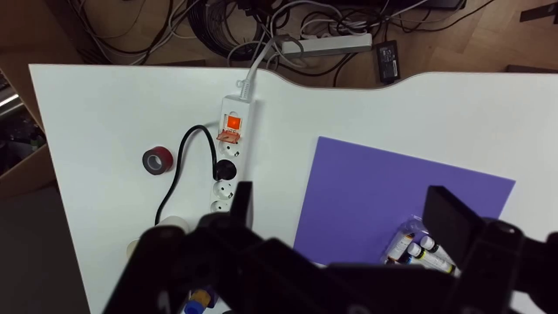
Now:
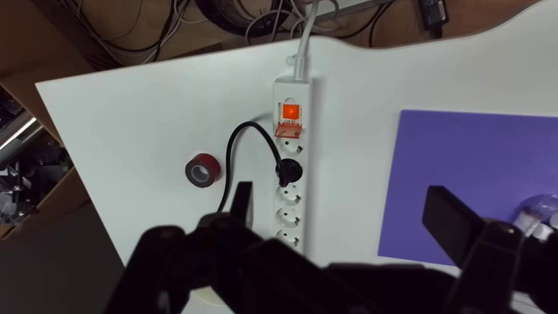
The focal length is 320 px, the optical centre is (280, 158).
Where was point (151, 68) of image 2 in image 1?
[130, 69]
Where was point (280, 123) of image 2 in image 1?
[224, 130]
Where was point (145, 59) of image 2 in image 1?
[133, 61]
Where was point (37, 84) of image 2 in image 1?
[30, 65]
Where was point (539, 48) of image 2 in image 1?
[416, 107]
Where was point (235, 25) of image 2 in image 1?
[220, 47]
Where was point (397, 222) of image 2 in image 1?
[310, 228]
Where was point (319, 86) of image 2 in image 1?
[260, 107]
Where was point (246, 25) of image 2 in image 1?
[230, 49]
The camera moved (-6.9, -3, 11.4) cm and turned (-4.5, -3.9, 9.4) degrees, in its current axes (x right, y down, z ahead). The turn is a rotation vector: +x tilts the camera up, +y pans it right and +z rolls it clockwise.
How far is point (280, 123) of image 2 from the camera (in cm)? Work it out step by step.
Match in image 1: (224, 130)
Lens distortion: small
With the camera's turn undone = (224, 130) rotated by (4.5, 3.9, -9.4) degrees = (240, 113)
Disparity in x = 240 - 280 = -40 px
Pixels from centre = 240 - 280 = -40 px
Depth = (focal length × move right - pixels from centre × move ahead) / disparity = (320 × (-6.9) - (-40) × 11.4) / (-40) = (-2208 - (-456)) / (-40) = -1752 / (-40) = 43.8 cm
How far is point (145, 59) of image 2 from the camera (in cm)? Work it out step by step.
Match in image 1: (133, 61)
Lens distortion: small
With the camera's turn undone = (133, 61) rotated by (4.5, 3.9, -9.4) degrees = (140, 60)
Disparity in x = 140 - 145 = -5 px, too small to triangulate
Estimated depth ≈ 123.7 cm
